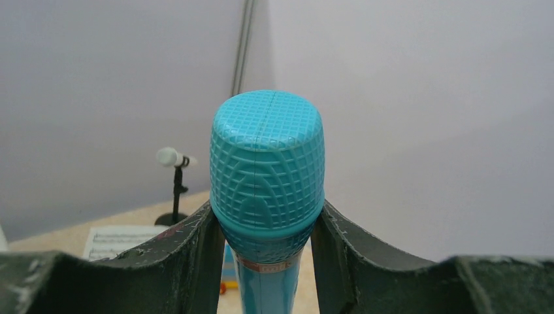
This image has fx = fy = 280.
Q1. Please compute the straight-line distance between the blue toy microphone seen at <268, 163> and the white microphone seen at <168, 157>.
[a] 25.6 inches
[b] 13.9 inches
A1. [a] 25.6 inches

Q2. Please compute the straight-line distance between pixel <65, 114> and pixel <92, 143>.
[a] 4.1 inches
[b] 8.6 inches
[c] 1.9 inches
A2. [a] 4.1 inches

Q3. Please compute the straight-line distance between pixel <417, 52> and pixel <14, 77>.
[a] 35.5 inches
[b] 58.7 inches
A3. [a] 35.5 inches

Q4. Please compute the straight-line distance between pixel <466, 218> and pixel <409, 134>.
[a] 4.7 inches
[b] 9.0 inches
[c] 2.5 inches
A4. [b] 9.0 inches

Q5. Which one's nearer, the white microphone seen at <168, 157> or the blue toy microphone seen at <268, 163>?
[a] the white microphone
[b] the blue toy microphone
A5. [b] the blue toy microphone

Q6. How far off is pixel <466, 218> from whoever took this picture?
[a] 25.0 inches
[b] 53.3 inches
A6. [a] 25.0 inches

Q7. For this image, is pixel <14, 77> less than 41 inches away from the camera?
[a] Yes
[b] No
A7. [a] Yes

